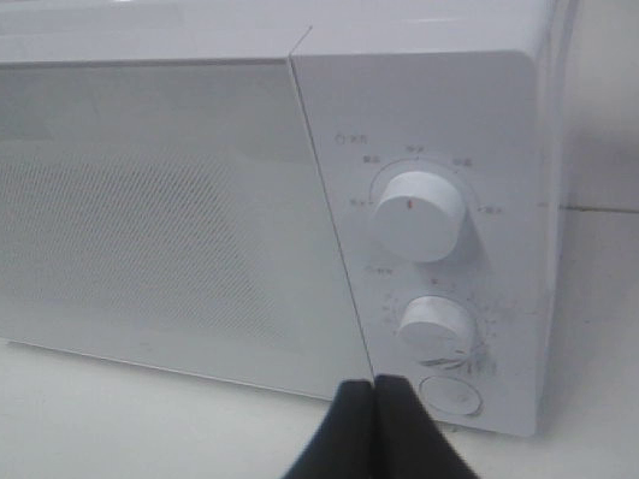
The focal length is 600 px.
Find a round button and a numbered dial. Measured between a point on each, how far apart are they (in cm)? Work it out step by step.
Round button: at (420, 213), depth ~ 24.2 cm
Numbered dial: at (438, 330), depth ~ 28.5 cm
Offset across the image ~ 5.3 cm
Depth offset = 28.5 - 24.2 = 4.3 cm
Total distance = sqrt(offset across the image**2 + depth offset**2) = sqrt(5.3**2 + 4.3**2) = 6.8 cm
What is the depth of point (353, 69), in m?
0.23
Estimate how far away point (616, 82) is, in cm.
69.2
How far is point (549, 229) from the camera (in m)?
0.31
